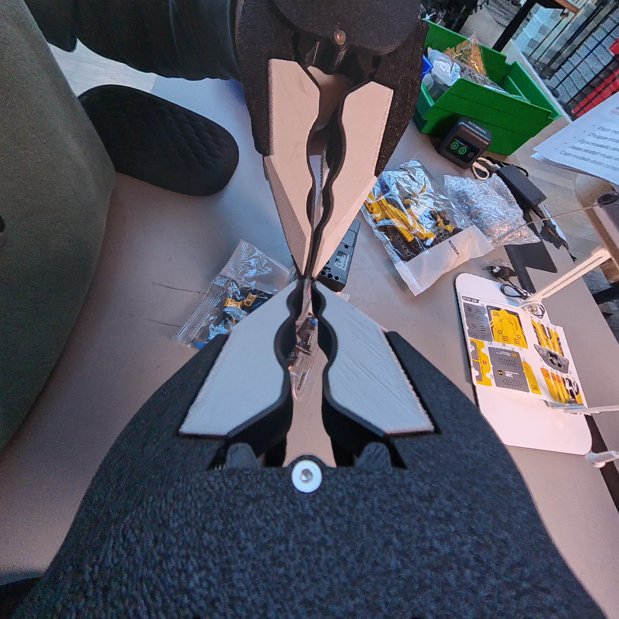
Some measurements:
How far is the point at (303, 302) from me, looking through this camera?
(A) 3 cm (B) 13 cm (C) 7 cm
=> (B) 13 cm
Given the point at (497, 26) and the point at (36, 39), return the one closer to the camera.
(A) the point at (497, 26) (B) the point at (36, 39)
=> (B) the point at (36, 39)
i need the depth for the point at (66, 90)
(A) 38 cm (B) 20 cm (C) 72 cm
=> (B) 20 cm
